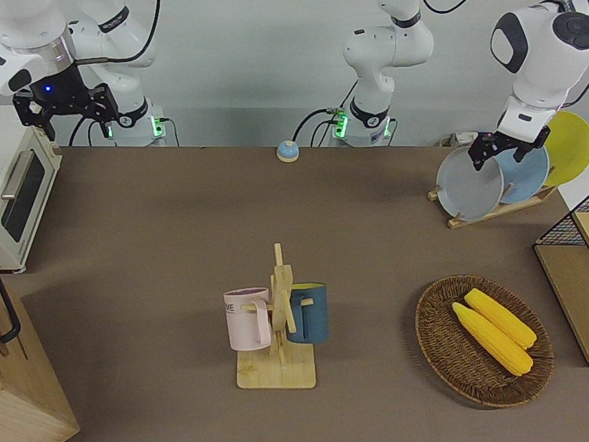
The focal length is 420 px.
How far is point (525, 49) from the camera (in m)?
0.72
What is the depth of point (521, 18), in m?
0.73
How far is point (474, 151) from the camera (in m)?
0.91
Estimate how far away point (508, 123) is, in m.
0.77
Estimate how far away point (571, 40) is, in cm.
65.0
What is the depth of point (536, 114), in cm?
75.7
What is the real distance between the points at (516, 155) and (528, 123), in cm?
21.1
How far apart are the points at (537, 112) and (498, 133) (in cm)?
10.3
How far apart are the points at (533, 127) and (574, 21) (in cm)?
17.2
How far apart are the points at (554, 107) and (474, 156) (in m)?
0.18
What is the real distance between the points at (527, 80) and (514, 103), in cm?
5.0
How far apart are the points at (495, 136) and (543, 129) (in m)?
0.10
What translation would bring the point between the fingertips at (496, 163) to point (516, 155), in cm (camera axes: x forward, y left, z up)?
-1.0, -3.9, 1.7
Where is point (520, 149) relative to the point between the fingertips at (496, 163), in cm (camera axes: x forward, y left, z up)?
-2.9, -3.7, 2.8
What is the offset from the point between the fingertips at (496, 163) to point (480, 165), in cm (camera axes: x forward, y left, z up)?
-2.6, 5.0, -0.8
